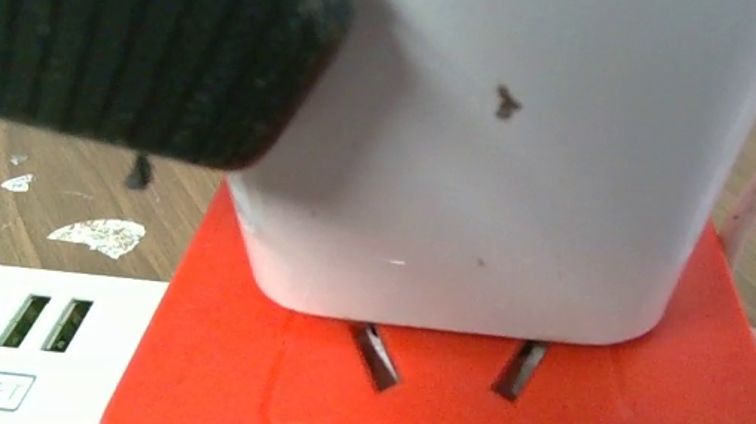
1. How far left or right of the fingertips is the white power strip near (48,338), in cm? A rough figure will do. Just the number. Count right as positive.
-10
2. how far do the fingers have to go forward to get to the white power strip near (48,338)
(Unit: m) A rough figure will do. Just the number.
0.04
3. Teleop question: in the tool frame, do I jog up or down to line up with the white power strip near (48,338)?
down
